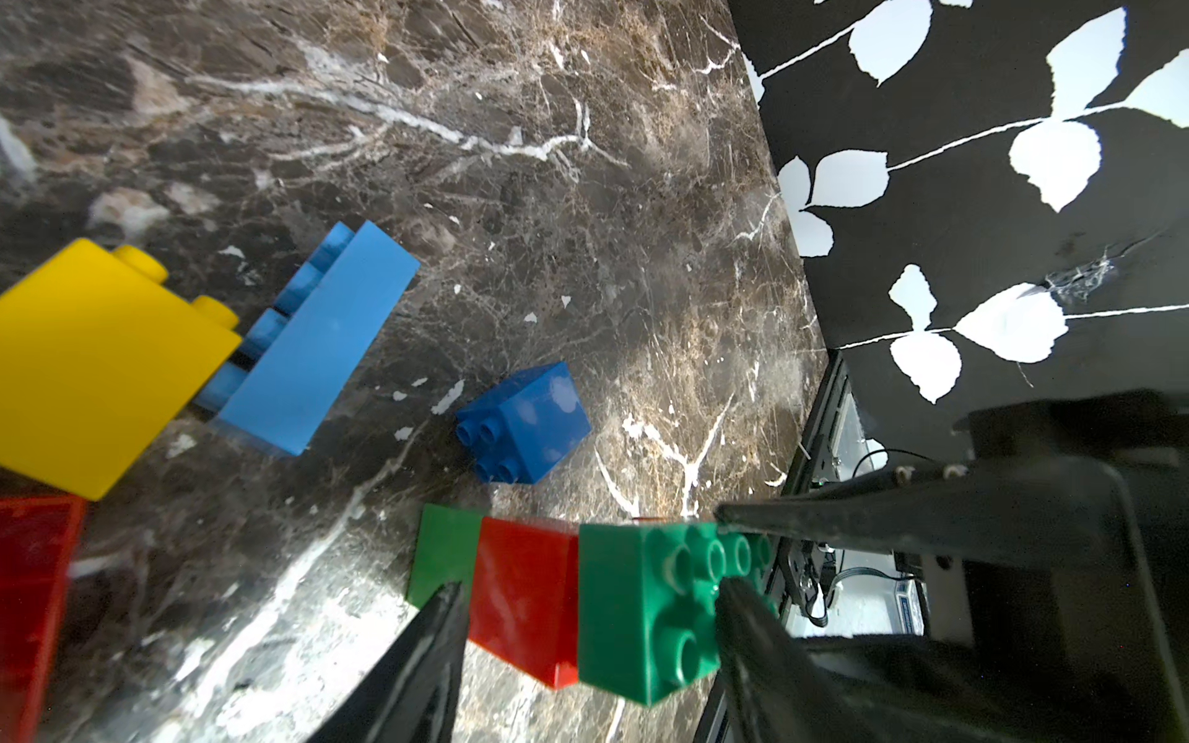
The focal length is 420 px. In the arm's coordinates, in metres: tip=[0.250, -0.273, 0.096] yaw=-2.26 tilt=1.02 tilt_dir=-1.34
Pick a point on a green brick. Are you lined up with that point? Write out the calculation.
Green brick: at (650, 571)
Going straight down, the gripper lands at: (584, 596)
Offset right in the picture ≈ 0.005 m
Offset up in the picture ≈ 0.005 m
Picture right, in the arm's axes = (cos(yaw), sin(yaw)) = (cos(-2.26), sin(-2.26)) = (-0.636, -0.772)
Picture up, in the arm's axes = (-sin(yaw), cos(yaw)) = (0.772, -0.636)
Move = offset right · picture right + offset up · picture up = 0.005 · (-0.636, -0.772) + 0.005 · (0.772, -0.636) = (0.001, -0.007) m
Target = tip + move = (0.250, -0.273) + (0.001, -0.007) = (0.251, -0.280) m
Distance to move = √(0.001² + (-0.007)²) = 0.007 m
Lined up (within 0.02 m)? 0.007 < 0.02, so yes
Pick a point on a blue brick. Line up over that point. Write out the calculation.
Blue brick: at (526, 424)
Going straight down, the gripper lands at: (584, 596)
Offset right in the picture ≈ 0.021 m (as if seen from straight overhead; perspective puts the point's pixel left of the landing spot)
Offset up in the picture ≈ 0.043 m
Picture right, in the arm's axes = (cos(yaw), sin(yaw)) = (cos(-2.26), sin(-2.26)) = (-0.636, -0.772)
Picture up, in the arm's axes = (-sin(yaw), cos(yaw)) = (0.772, -0.636)
Move = offset right · picture right + offset up · picture up = 0.021 · (-0.636, -0.772) + 0.043 · (0.772, -0.636) = (0.020, -0.044) m
Target = tip + move = (0.250, -0.273) + (0.020, -0.044) = (0.270, -0.317) m
Distance to move = √(0.020² + (-0.044)²) = 0.048 m
Lined up to begin with (within 0.02 m)? 0.048 ≥ 0.02, so no
